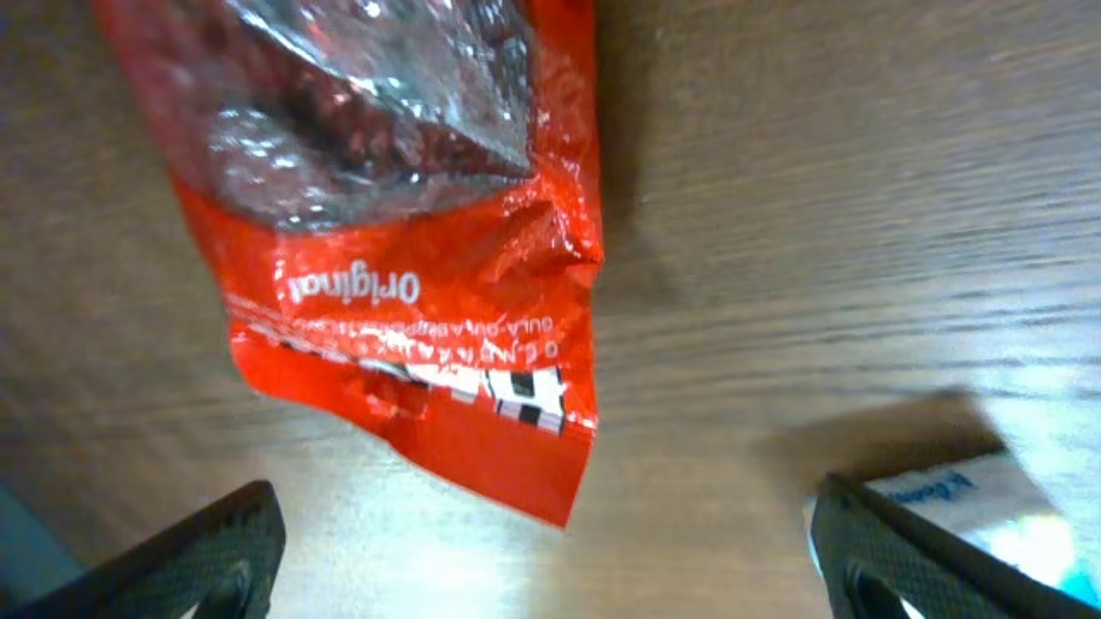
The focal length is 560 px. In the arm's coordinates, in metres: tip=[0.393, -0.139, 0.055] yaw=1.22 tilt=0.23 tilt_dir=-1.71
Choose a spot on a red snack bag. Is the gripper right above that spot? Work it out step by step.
Red snack bag: at (372, 126)
Going straight down, the gripper lands at: (583, 388)
Offset right in the image ≈ -0.042 m
Offset up in the image ≈ 0.055 m
Image right, in the arm's axes = (cos(yaw), sin(yaw)) = (cos(1.22), sin(1.22)) = (0.344, 0.939)
Image up, in the arm's axes = (-sin(yaw), cos(yaw)) = (-0.939, 0.344)
Move = offset right × image right + offset up × image up = -0.042 × (0.344, 0.939) + 0.055 × (-0.939, 0.344) = (-0.066, -0.021) m
New position = tip + move = (0.393, -0.139) + (-0.066, -0.021) = (0.327, -0.160) m
Length of the move = √((-0.066)² + (-0.021)²) = 0.069 m
Lined up (within 0.02 m)? 0.069 ≥ 0.02, so no
